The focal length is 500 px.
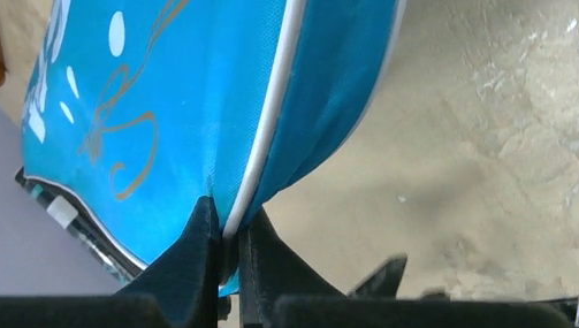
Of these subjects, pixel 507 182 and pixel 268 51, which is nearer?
pixel 268 51

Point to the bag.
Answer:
(188,44)

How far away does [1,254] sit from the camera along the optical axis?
0.756 metres

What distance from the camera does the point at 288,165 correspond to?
0.115 meters

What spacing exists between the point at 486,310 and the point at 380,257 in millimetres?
362

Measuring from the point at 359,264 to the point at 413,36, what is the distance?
22.2 centimetres

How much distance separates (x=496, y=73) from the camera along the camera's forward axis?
0.232 m

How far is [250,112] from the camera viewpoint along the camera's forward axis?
4.49 inches

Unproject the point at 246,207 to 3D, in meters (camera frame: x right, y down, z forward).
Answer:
(-0.010, 0.010, 0.112)

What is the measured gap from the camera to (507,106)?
0.241 meters

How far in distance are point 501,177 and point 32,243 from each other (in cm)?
74.6

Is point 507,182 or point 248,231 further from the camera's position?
point 507,182

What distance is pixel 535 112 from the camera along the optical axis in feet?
0.767

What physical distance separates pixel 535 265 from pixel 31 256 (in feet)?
2.426

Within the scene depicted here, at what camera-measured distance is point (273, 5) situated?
0.343 ft

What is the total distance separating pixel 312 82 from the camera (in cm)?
11.0

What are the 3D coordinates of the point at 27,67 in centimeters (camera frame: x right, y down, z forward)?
(-32.3, -11.9, 58.0)

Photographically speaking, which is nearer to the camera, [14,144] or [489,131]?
[489,131]
